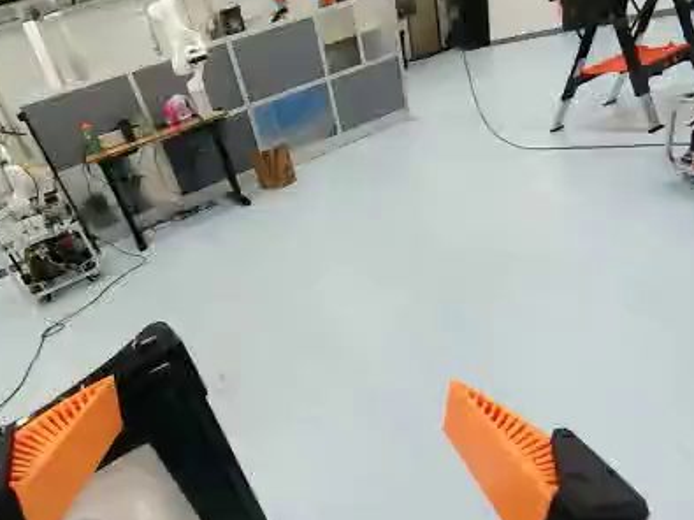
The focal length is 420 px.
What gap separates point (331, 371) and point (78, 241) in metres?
2.221

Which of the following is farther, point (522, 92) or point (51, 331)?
point (522, 92)

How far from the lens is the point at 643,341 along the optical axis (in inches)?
48.98

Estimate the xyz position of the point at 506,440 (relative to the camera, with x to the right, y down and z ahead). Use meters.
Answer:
(0.052, 0.060, 0.141)

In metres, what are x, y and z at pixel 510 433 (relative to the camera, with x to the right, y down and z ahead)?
(0.055, 0.060, 0.146)

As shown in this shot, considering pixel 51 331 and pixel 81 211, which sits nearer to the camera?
pixel 51 331

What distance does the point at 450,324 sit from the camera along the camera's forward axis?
1.492 metres

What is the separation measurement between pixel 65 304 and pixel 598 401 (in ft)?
9.168

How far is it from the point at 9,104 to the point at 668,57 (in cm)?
817.1

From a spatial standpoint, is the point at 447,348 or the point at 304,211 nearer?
the point at 447,348

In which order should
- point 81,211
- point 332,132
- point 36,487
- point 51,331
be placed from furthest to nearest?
point 332,132
point 81,211
point 51,331
point 36,487

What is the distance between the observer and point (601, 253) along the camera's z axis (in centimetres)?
169.0

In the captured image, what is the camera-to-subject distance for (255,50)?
3649 mm

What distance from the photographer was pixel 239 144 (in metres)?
3.798

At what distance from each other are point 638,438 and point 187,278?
2159 mm

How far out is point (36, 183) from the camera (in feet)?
7.872

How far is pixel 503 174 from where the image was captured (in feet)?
8.675

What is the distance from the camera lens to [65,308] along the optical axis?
2.418 meters

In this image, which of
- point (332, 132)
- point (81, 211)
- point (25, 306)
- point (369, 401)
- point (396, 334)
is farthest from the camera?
point (332, 132)

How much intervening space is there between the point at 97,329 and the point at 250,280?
0.867m

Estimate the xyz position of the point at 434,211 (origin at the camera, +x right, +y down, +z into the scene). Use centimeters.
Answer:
(46.9, -24.8, 240.1)

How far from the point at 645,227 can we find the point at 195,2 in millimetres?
7637

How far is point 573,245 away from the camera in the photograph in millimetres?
1791
